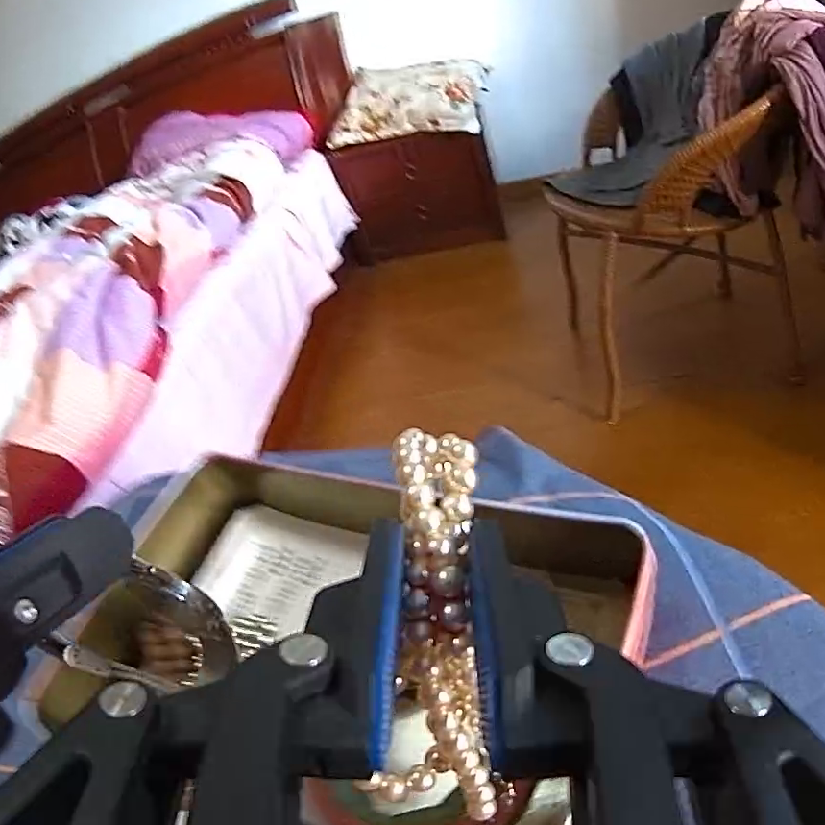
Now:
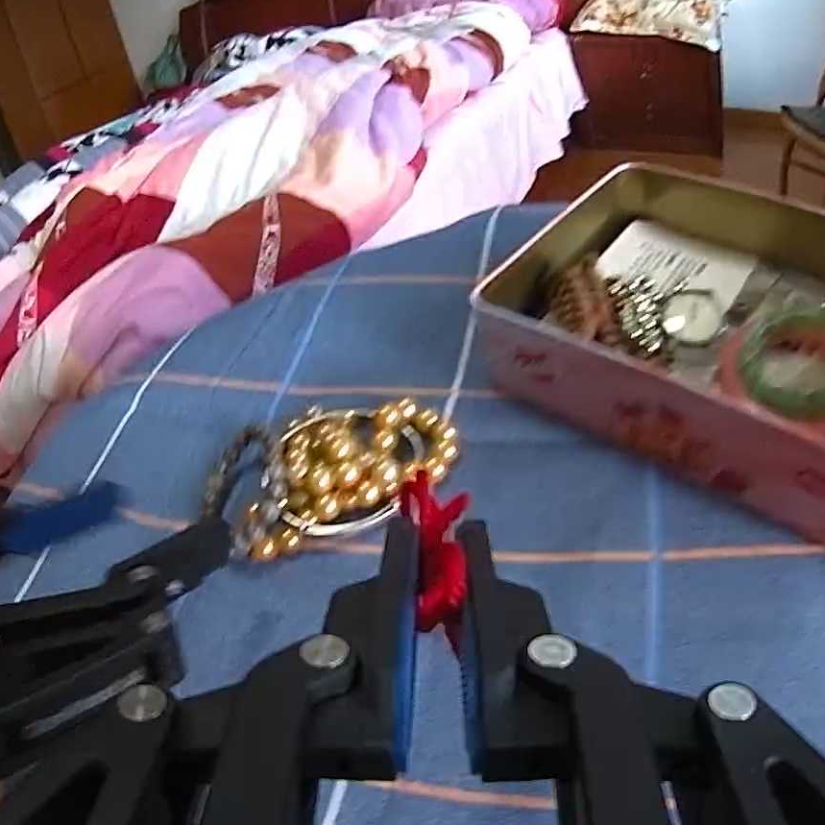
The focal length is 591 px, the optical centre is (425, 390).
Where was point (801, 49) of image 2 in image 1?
[567, 104]
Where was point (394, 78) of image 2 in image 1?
[124, 267]
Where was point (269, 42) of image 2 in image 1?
[39, 221]
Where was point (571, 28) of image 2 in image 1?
[328, 145]
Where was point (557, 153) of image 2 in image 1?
[330, 287]
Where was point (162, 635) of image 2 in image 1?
moved
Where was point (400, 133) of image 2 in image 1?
[129, 333]
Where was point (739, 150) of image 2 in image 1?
[521, 226]
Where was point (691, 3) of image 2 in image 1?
[444, 88]
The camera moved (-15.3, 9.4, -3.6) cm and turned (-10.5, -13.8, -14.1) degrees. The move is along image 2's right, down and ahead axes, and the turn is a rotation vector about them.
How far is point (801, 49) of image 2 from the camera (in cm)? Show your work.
Match in image 1: (567, 104)
Lens distortion: too large to triangulate
Depth by eye ≈ 165.0 cm
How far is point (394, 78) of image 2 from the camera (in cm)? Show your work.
Match in image 1: (124, 267)
Lens distortion: too large to triangulate
Depth by eye ≈ 95.6 cm
